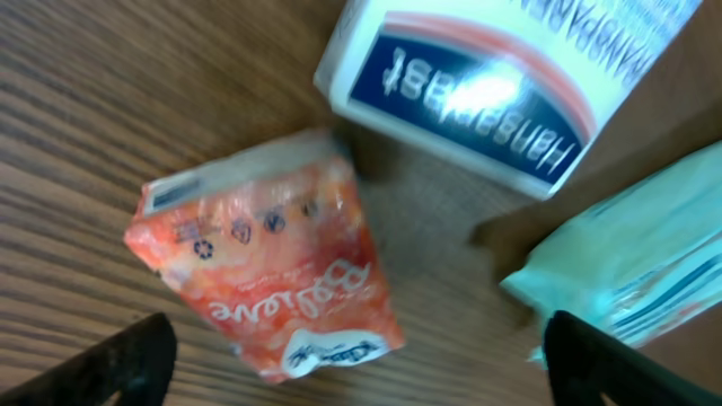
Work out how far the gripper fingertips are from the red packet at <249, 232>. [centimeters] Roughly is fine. 4 centimeters
